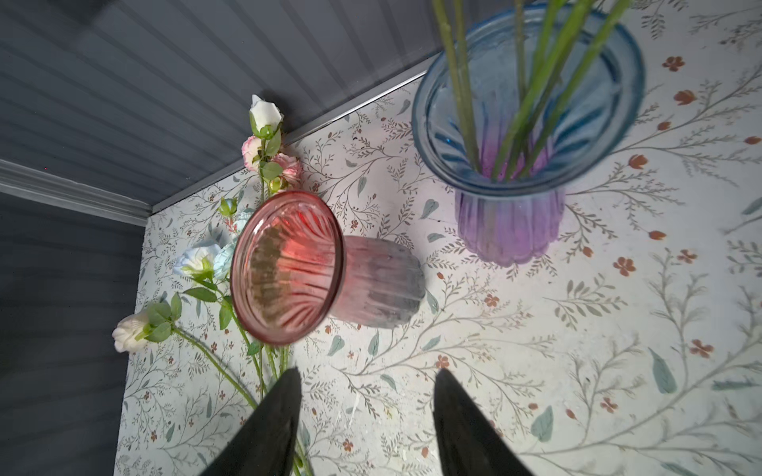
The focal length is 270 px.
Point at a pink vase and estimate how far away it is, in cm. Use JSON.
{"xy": [305, 271], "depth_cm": 22.2}
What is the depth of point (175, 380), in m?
0.52
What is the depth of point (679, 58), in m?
0.28
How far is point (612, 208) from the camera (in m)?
0.28
